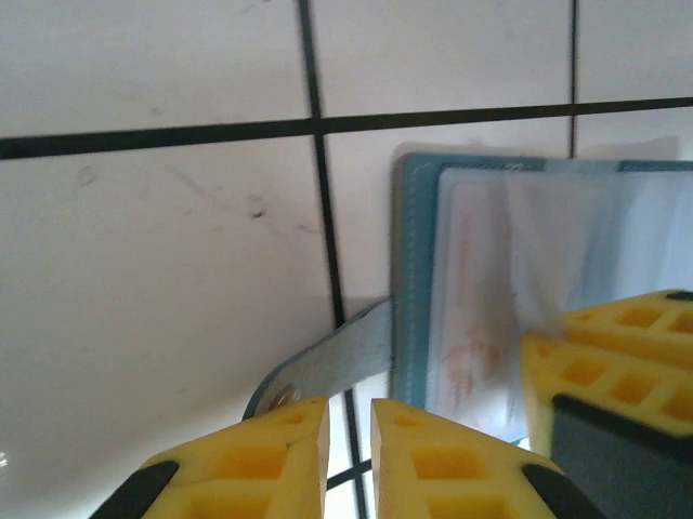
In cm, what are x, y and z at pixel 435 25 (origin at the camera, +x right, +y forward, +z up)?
(2.5, 11.7, 6.5)

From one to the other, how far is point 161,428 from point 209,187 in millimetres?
57

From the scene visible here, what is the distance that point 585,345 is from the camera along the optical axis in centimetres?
12.1

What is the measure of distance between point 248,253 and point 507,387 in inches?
3.99

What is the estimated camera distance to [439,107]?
4.80 inches

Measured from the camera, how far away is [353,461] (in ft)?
0.419

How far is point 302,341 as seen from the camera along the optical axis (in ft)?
0.370

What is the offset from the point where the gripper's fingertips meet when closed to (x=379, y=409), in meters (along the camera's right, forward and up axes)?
(0.005, -0.012, 0.006)

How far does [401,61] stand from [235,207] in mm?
59

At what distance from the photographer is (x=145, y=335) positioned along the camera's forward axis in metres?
0.094

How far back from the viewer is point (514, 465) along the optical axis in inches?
2.46

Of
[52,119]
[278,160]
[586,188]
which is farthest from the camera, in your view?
[586,188]

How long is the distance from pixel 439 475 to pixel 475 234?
7.6 centimetres

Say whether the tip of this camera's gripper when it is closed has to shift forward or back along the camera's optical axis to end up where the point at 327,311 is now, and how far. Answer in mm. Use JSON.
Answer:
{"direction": "forward", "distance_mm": 21}

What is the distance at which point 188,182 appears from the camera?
0.093 metres

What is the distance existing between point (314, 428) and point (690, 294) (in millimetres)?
112

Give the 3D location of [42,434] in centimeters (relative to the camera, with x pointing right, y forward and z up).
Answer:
(-6.2, 8.7, -3.6)

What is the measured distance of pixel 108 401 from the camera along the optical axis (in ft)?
0.303

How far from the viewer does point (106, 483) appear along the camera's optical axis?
0.312ft

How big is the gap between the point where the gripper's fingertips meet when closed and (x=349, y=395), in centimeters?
2.9

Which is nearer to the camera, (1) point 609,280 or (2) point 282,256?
(2) point 282,256

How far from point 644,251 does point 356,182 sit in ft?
0.470

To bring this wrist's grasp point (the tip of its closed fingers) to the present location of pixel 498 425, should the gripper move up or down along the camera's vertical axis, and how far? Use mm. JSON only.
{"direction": "down", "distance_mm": 23}

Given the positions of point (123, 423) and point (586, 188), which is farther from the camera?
point (586, 188)

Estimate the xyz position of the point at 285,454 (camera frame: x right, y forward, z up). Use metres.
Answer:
(-0.010, 0.069, -0.031)

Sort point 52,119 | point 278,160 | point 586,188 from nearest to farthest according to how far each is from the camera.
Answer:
1. point 52,119
2. point 278,160
3. point 586,188

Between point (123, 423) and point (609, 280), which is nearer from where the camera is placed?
point (123, 423)
